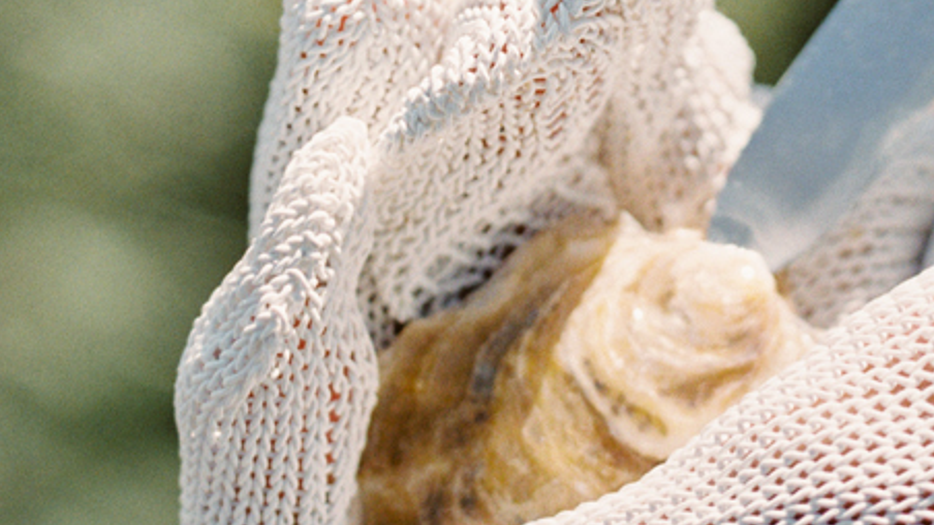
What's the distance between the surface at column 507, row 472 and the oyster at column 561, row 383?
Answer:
1.1 cm
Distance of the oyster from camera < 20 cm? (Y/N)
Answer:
N
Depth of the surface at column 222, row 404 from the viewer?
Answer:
34.0 cm
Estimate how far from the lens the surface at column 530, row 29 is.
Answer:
34.9 cm
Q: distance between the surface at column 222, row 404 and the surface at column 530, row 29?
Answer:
4.8 cm
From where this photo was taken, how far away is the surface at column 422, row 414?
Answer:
36.9 cm
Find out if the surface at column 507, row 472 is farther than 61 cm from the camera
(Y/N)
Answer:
N
